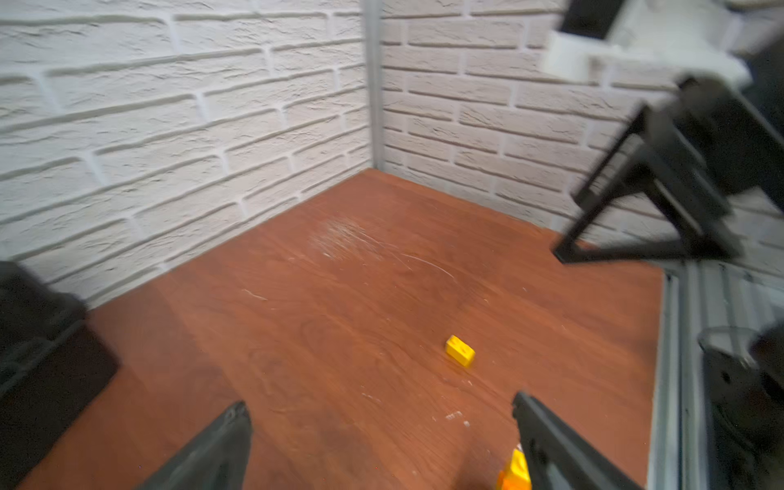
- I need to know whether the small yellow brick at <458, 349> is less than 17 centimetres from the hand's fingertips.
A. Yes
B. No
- B
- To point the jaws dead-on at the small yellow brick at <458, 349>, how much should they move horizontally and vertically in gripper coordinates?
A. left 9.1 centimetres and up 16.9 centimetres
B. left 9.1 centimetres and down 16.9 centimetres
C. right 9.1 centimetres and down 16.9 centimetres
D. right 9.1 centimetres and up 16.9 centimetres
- C
